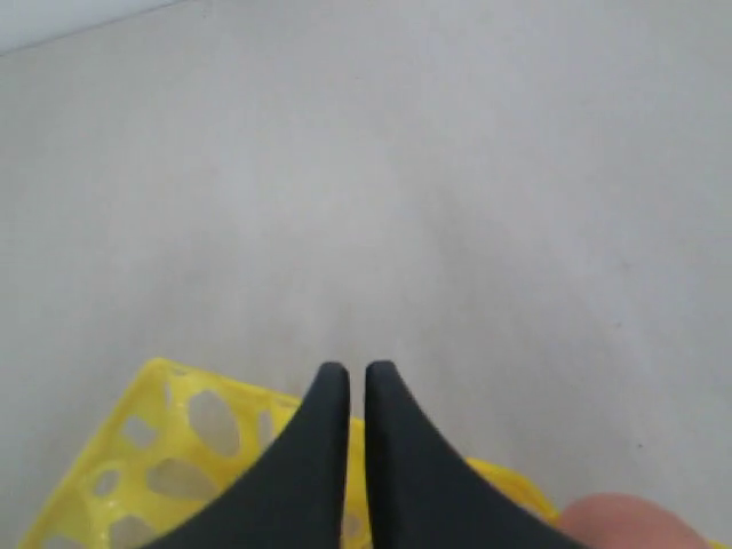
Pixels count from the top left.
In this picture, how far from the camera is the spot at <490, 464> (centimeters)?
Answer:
Roughly 22.4 centimeters.
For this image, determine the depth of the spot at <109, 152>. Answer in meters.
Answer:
Roughly 0.430 meters.
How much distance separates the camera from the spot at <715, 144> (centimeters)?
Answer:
Around 32.5 centimeters.
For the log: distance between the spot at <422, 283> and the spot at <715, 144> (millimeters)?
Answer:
About 190 millimeters apart.
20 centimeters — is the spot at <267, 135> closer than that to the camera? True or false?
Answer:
false
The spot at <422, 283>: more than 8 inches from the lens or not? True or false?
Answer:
true
